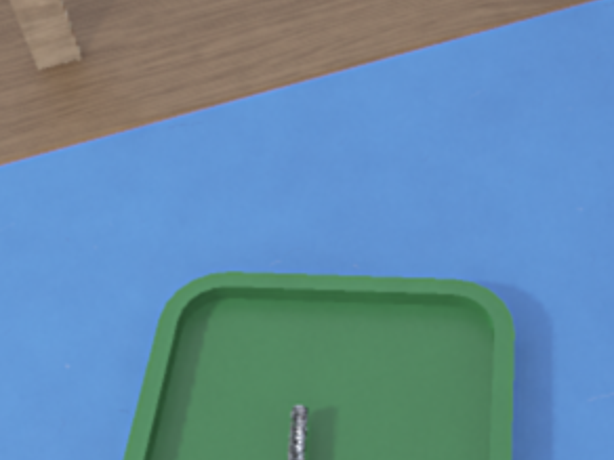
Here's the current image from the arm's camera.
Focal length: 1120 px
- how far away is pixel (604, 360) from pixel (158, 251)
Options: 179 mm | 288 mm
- 179 mm
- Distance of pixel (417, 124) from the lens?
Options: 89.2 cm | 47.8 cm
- 47.8 cm
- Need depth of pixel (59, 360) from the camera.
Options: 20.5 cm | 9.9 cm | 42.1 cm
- 42.1 cm
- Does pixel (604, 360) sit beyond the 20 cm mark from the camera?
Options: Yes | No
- Yes
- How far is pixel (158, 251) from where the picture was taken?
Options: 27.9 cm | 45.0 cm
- 45.0 cm
